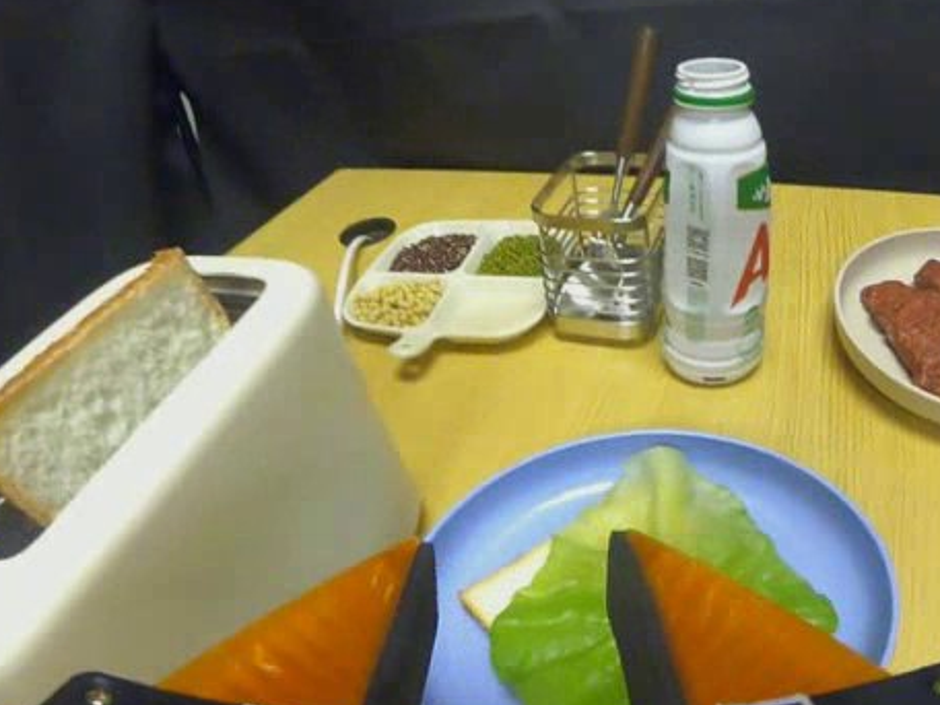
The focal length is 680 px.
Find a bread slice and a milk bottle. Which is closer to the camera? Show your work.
Bread slice: pixel (91, 388), depth ≈ 18.4 cm
Milk bottle: pixel (716, 221), depth ≈ 33.4 cm
Depths: 18.4 < 33.4
Answer: bread slice
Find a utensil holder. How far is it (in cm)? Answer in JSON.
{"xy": [598, 271], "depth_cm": 43.3}
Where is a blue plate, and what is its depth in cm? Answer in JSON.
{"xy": [829, 532], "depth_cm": 26.3}
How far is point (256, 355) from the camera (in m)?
0.203
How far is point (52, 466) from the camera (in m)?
0.163
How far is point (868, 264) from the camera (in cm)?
45.0
